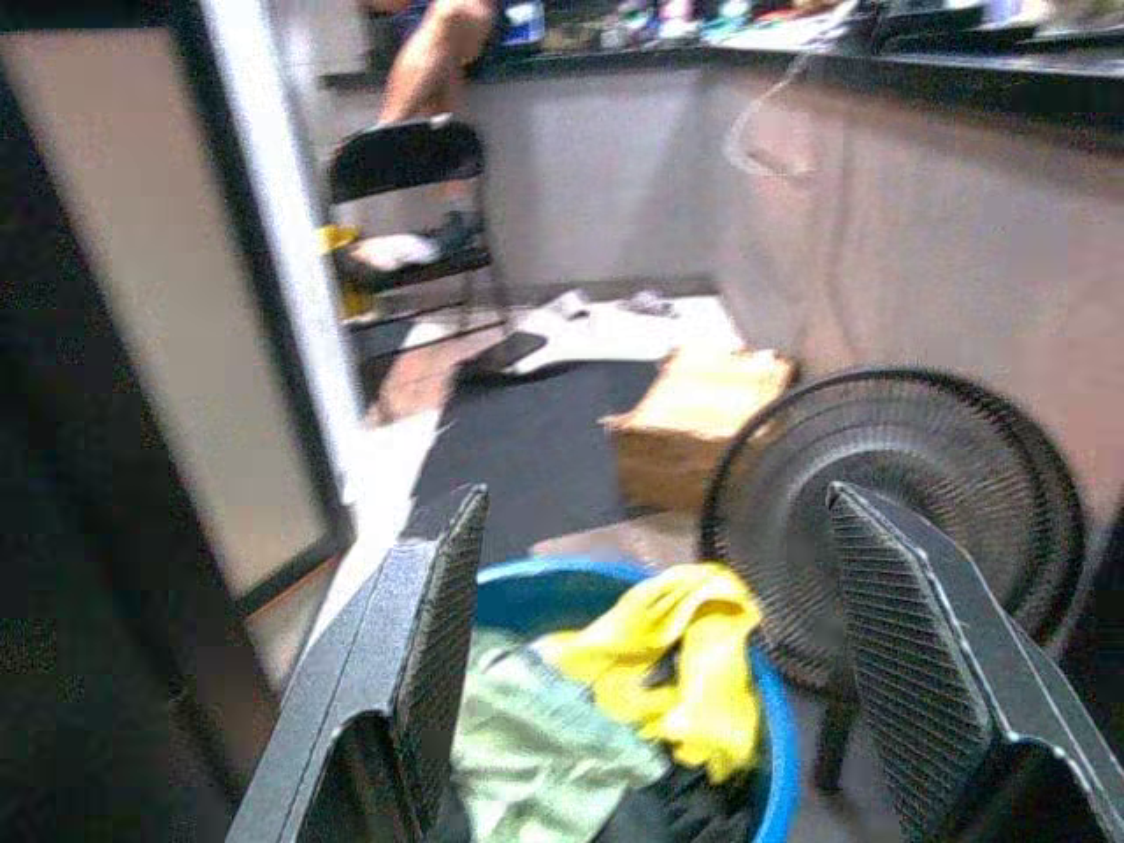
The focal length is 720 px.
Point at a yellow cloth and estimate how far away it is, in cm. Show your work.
Location: (696, 606)
Edge pixels: (627, 592), (730, 775)
Apparent span = sqrt((730 - 627)^2 + (775 - 592)^2) = 210 px
Actual span: about 14.8 cm
Depth = focal length * actual span / apparent span = 720 * 14.8 / 210 = 50.7 cm
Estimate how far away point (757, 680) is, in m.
0.508
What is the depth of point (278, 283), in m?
1.206
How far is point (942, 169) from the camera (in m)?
0.908
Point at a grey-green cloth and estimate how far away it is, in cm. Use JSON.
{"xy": [545, 764], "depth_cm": 49.3}
